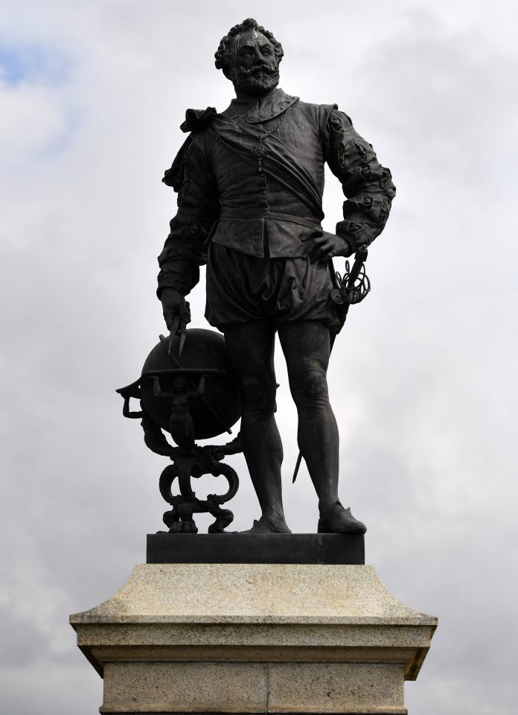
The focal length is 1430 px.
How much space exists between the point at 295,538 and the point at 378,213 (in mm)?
2490

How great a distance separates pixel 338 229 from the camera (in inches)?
411

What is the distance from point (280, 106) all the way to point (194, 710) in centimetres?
441

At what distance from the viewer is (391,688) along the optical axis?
910cm

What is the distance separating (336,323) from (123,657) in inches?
112

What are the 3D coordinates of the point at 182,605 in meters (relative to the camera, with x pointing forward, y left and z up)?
(9.30, 0.50, -1.61)

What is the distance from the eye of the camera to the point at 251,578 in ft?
31.1

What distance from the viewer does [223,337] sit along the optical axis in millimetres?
10641

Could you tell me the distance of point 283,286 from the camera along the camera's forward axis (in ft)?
33.3

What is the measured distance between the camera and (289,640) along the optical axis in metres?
9.02

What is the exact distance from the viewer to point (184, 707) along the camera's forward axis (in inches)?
356

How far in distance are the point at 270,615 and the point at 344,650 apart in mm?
518

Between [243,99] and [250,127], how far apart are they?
33 cm

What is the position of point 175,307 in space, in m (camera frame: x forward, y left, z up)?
(10.64, 0.62, 0.37)

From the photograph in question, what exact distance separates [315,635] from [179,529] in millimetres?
1464

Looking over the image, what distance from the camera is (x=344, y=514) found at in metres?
9.83

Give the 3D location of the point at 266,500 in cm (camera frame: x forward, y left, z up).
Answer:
(1023, -5, -102)

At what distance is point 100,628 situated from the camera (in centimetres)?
912
